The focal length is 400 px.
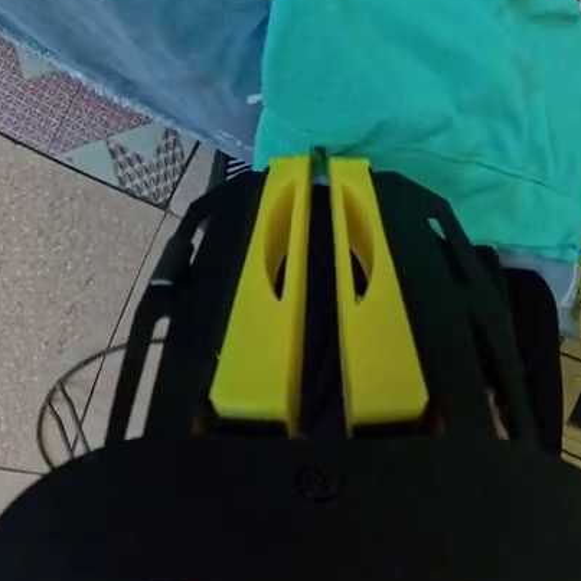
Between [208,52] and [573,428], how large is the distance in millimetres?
2025

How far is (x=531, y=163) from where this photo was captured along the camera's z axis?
307 mm

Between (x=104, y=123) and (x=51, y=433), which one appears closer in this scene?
(x=104, y=123)

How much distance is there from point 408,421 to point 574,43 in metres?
0.52

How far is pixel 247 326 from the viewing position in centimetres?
7.9

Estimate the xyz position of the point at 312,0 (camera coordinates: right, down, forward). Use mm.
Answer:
(8, -116, 135)

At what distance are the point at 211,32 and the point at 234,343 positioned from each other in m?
0.14

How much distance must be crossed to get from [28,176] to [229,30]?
59.8 cm

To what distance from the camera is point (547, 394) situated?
0.45 meters

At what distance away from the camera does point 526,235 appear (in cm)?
36.0

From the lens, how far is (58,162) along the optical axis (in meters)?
0.60

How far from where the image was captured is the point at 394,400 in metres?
0.07

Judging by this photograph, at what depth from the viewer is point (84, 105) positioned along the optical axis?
583 millimetres

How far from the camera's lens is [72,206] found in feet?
2.13

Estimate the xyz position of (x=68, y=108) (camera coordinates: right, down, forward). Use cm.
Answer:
(-37.8, -27.7, 57.0)

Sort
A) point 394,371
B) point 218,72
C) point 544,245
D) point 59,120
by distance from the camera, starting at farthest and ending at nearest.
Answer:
1. point 59,120
2. point 544,245
3. point 218,72
4. point 394,371

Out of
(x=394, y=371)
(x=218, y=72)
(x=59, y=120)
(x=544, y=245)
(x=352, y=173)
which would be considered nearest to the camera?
(x=394, y=371)

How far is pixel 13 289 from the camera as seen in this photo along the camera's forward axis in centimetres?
64.1

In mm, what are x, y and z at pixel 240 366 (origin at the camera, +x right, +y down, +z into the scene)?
(-9, 14, 75)

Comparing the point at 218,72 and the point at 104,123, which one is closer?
the point at 218,72

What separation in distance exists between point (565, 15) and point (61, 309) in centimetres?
90.7

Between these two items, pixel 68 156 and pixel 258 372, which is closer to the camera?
pixel 258 372
